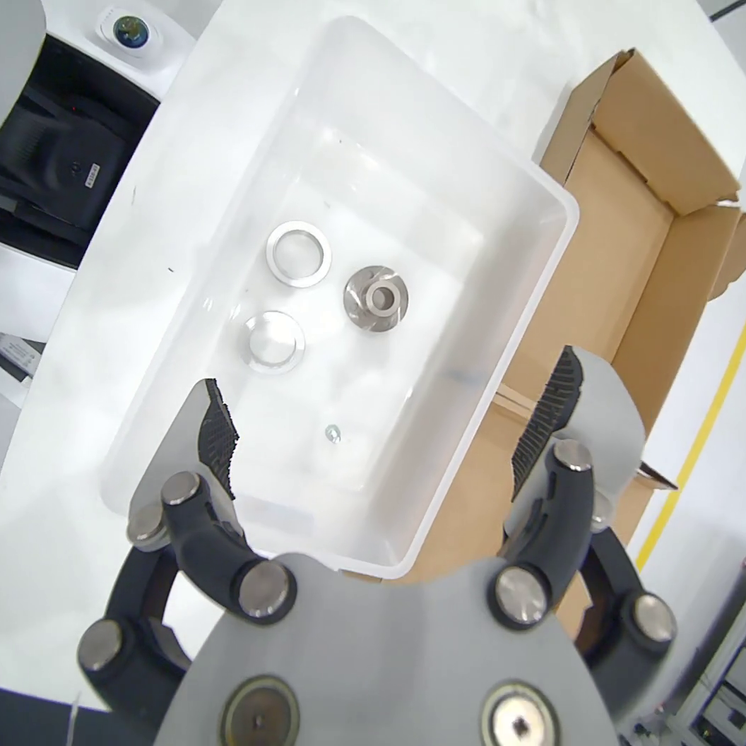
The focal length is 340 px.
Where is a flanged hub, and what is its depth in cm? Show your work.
Position in the image: (375, 297)
Edge pixels: (376, 265), (376, 332)
Size in pixels = 332 - 265 = 67 px
Real size ~ 5.5 cm
Depth = focal length * real size / size in pixels = 340 * 5.5 / 67 = 27.9 cm
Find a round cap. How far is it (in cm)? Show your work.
Position in the image: (274, 340)
Edge pixels: (272, 311), (278, 373)
Size in pixels = sqrt((278 - 272)**2 + (373 - 311)**2) = 62 px
Real size ~ 4.9 cm
Depth = focal length * real size / size in pixels = 340 * 4.9 / 62 = 26.9 cm
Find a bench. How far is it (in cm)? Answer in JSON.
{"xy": [51, 381], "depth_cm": 23.0}
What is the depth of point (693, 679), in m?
2.015
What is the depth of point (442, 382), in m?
0.296
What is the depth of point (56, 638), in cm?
25.2
